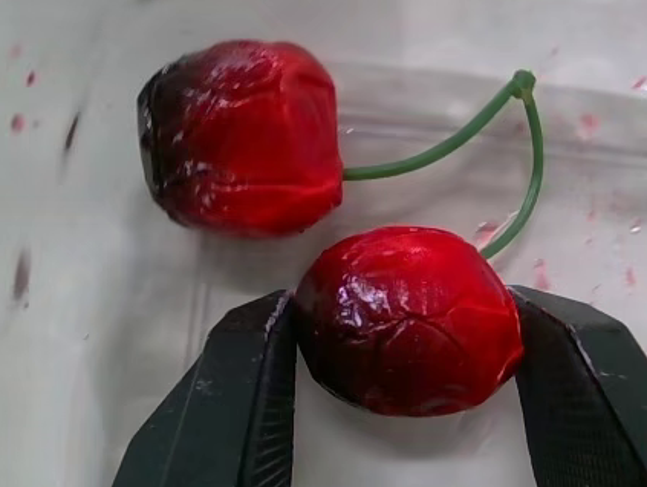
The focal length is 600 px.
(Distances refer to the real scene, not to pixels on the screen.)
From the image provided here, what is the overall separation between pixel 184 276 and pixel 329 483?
0.042 meters

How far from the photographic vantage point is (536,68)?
10.4 cm

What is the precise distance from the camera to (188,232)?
0.340ft

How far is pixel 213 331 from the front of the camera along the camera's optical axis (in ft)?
0.262

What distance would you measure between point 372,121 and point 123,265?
0.161 ft

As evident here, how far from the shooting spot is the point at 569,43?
10.5 cm

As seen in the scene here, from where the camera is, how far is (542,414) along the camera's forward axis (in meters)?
0.081

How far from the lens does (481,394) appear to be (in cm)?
8.2

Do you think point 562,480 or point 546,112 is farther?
point 546,112

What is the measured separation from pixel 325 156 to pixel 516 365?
4.2 cm

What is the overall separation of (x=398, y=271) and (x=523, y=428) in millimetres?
40

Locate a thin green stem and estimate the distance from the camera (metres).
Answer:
[461, 137], 0.104 metres

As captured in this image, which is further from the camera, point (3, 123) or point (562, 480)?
point (3, 123)

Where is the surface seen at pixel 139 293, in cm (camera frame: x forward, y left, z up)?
(10.3, 3.1, -0.8)

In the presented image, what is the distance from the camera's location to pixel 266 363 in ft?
0.239

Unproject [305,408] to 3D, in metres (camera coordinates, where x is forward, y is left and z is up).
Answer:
(0.100, 0.003, -0.028)

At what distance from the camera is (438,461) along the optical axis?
3.86 inches
